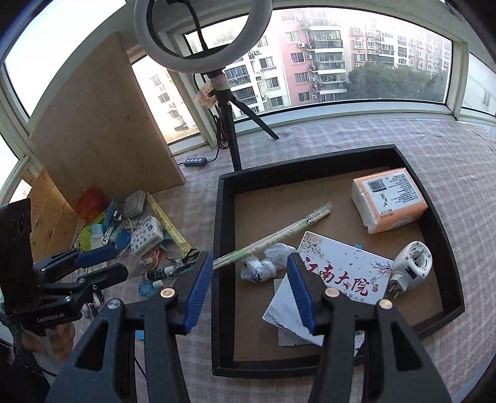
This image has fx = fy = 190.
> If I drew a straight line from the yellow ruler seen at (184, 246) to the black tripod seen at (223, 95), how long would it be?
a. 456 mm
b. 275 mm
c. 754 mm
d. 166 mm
b.
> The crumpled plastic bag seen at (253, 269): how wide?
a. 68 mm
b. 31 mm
b.
